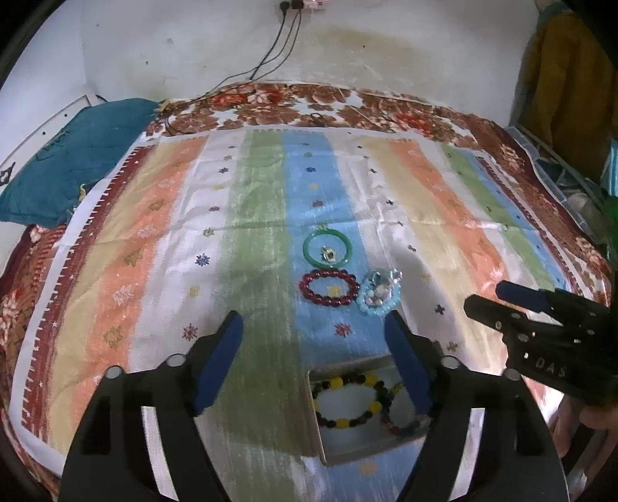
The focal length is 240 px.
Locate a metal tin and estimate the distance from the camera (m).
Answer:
(332,452), 0.182 m

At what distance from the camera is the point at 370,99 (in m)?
0.745

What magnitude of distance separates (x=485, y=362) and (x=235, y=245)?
0.416m

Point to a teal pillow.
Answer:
(70, 170)

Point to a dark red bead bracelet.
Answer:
(328, 288)

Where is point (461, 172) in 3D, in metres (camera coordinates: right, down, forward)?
(0.454, -0.251, 0.593)

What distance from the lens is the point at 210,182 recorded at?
1.444ft

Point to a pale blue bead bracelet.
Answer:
(381, 295)

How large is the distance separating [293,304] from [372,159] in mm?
428

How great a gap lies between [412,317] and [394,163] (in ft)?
1.376

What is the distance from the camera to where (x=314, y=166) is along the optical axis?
50.0cm

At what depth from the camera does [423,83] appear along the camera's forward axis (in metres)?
0.749

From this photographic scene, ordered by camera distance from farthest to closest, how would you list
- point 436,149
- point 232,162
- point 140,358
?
1. point 436,149
2. point 232,162
3. point 140,358

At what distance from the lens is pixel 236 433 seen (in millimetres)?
184

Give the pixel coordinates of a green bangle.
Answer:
(328, 253)

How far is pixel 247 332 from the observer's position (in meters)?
0.264

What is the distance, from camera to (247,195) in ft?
1.391

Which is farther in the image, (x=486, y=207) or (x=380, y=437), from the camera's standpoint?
(x=486, y=207)

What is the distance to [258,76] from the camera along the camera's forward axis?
2.323ft

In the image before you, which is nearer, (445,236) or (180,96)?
(445,236)

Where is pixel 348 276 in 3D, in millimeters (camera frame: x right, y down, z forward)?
(50, 30, 329)

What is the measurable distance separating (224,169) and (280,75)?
56.9cm
